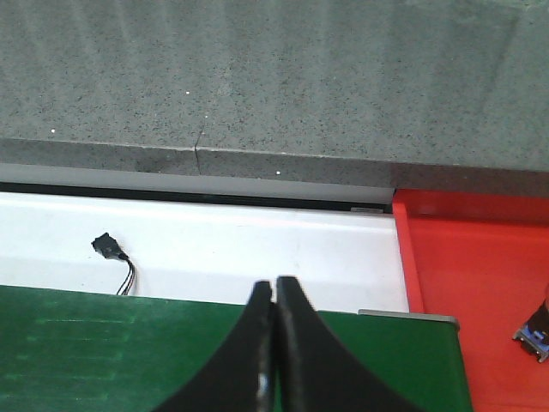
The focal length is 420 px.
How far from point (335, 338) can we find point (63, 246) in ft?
1.55

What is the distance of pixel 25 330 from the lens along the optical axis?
1.099 ft

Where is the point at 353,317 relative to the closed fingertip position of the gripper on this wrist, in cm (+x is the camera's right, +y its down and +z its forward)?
(6.1, 6.4, 21.9)

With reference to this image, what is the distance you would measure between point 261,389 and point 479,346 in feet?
1.26

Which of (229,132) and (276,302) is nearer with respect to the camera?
(276,302)

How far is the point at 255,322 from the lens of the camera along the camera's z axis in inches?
3.49

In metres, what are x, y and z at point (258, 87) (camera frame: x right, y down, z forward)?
(-0.024, -0.142, 0.542)

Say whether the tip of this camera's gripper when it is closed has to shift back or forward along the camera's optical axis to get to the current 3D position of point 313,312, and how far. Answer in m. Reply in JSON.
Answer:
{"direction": "back", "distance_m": 0.024}

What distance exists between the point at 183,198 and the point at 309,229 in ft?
0.55

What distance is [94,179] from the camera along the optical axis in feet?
1.72

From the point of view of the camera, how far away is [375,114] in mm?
494

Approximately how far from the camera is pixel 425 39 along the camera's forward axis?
635 millimetres

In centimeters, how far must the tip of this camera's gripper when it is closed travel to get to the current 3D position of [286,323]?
2.9

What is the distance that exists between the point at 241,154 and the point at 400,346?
0.24 meters

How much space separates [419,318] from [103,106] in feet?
1.39

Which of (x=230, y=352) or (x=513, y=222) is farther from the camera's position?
(x=513, y=222)

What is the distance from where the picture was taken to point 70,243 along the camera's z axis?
48.4 cm

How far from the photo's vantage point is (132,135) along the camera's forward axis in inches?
18.60

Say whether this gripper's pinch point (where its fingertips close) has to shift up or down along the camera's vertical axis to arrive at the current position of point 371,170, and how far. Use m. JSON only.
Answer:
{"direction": "up", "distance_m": 0.060}

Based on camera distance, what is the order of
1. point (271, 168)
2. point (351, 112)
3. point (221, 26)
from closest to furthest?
point (271, 168) < point (351, 112) < point (221, 26)

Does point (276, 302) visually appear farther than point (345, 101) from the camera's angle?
No

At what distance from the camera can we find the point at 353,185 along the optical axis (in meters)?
0.48

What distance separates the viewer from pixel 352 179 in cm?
45.9

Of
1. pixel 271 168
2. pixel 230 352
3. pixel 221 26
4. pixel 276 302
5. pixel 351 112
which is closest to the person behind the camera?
pixel 230 352

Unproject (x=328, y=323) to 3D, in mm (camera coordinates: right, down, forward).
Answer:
(41, 100, 334)

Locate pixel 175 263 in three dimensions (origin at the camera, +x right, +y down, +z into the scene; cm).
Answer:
(-11.2, 7.3, 46.4)

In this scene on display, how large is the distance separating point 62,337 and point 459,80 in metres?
0.53
